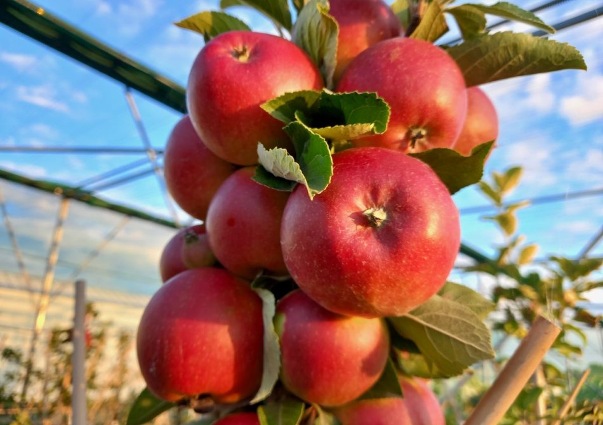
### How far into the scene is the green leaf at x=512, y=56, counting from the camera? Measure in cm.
39.9

